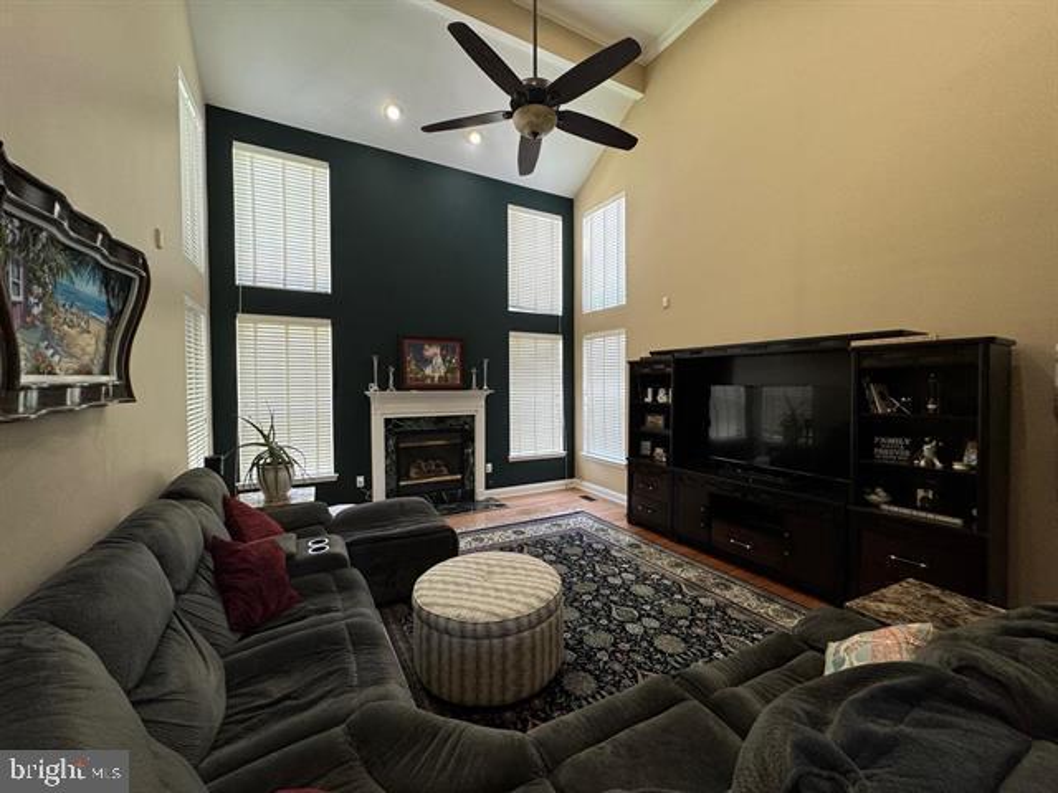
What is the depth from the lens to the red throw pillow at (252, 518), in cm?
248.4
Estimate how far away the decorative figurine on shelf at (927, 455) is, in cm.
262.1
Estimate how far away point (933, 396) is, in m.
2.682
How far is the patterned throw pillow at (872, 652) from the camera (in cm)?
124.2
